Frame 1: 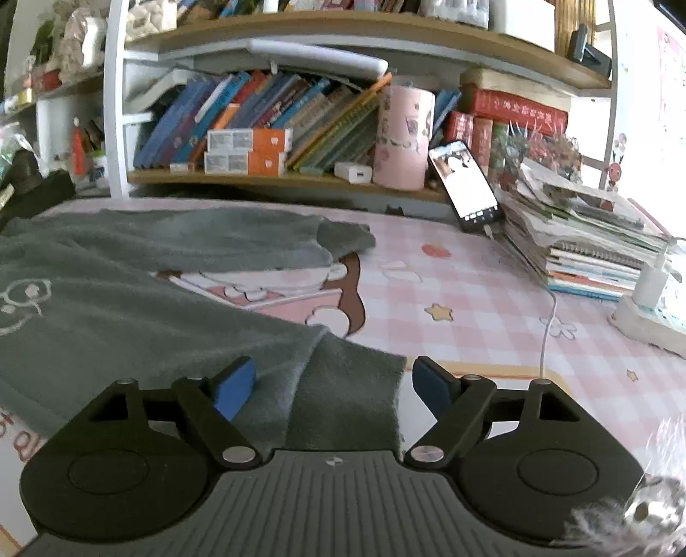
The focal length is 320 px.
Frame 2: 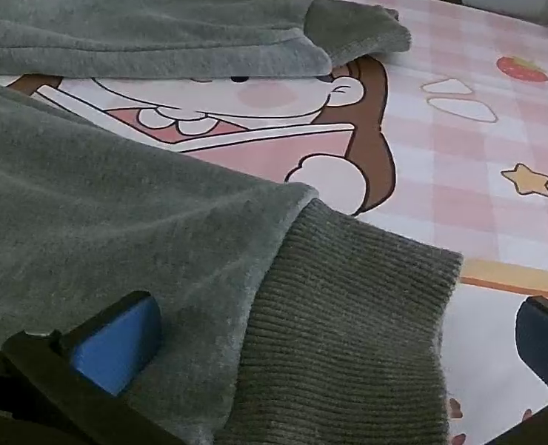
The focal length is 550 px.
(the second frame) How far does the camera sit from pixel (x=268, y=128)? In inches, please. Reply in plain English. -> The depth of pixel (x=268, y=128) is 9.9 inches.
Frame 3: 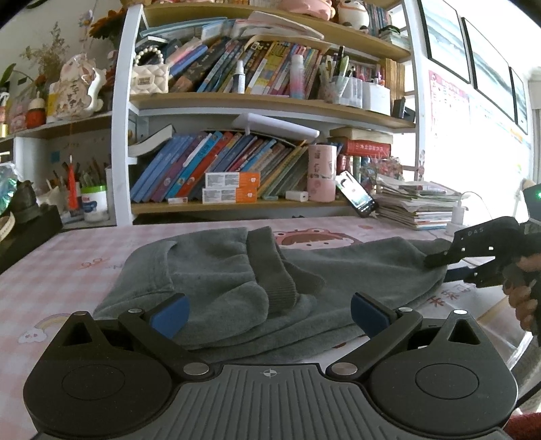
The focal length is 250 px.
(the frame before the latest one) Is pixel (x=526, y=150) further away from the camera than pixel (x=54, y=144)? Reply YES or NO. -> YES
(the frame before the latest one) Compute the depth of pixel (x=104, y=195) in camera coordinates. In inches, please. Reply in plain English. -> The camera is separated from pixel (x=104, y=195) by 7.1 inches.
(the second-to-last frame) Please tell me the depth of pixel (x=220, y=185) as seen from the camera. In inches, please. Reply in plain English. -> The distance from the camera to pixel (x=220, y=185) is 7.0 inches.
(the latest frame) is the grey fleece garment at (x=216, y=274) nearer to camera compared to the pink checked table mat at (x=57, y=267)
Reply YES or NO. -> YES
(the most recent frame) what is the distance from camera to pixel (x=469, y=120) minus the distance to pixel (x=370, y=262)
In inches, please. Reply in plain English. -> Relative to the camera, pixel (x=469, y=120) is deeper than pixel (x=370, y=262) by 34.7 inches.
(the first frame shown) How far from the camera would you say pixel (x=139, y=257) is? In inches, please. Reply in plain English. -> The distance between the lens and pixel (x=139, y=257) is 11.1 inches.
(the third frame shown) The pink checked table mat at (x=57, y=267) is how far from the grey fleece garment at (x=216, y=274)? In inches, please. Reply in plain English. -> In the real scene, the grey fleece garment at (x=216, y=274) and the pink checked table mat at (x=57, y=267) are separated by 13.0 inches, point to point.
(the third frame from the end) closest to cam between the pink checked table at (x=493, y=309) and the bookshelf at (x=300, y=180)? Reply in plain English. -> Of the two, the pink checked table at (x=493, y=309) and the bookshelf at (x=300, y=180), the one nearest the camera is the pink checked table.
